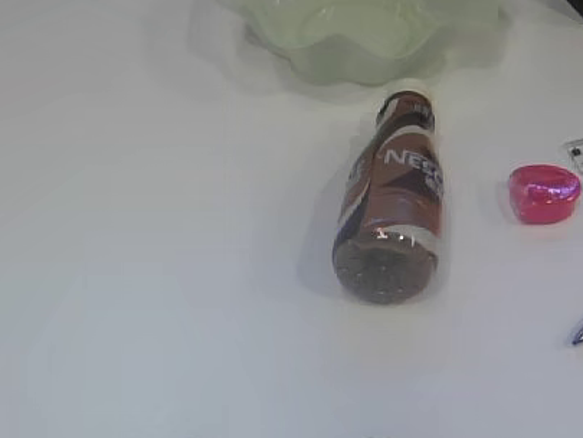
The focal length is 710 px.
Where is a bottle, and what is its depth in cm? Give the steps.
Position in the image: (385, 252)
Edges: (348, 191), (441, 202)
Span in pixels = √((441 - 348)² + (202 - 191)²) = 94 px
Real span ≈ 5.2 cm
Depth = focal length · real span / span in pixels = 710 · 5.2 / 94 = 39.3 cm
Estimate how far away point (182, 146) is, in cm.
50.2
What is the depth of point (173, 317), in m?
0.412
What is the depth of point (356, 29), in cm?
57.9
